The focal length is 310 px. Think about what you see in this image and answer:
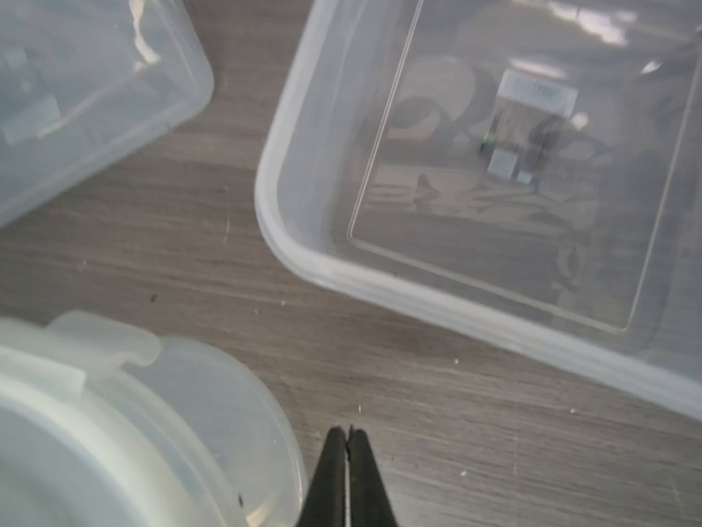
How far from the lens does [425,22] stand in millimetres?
160

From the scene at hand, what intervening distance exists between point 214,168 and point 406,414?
0.499 feet

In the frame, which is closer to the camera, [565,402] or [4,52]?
[565,402]

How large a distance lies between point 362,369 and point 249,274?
0.072 m

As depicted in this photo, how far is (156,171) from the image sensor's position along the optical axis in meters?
0.172

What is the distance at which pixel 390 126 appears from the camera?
6.21 inches

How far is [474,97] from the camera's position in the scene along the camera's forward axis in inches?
6.03

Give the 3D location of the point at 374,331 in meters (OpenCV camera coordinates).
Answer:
(0.012, 0.031, 0.150)

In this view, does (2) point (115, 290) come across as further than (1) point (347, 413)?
Yes

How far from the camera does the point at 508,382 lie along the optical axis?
140mm

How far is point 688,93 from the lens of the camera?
0.458 ft

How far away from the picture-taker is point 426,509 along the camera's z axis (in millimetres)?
140

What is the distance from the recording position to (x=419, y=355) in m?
0.146

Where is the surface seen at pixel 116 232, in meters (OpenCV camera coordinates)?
(-0.127, -0.016, 0.173)

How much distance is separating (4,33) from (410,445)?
31.4cm

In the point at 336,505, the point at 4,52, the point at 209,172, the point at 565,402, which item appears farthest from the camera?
the point at 4,52

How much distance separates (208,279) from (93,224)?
0.244 feet

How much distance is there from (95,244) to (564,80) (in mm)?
255

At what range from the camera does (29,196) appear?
0.592ft

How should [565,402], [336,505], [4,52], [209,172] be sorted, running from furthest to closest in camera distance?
[4,52], [209,172], [565,402], [336,505]

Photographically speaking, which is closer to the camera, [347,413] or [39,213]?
[347,413]

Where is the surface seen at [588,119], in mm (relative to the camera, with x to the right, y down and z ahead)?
(113, -63, 145)

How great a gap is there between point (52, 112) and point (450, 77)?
8.74 inches
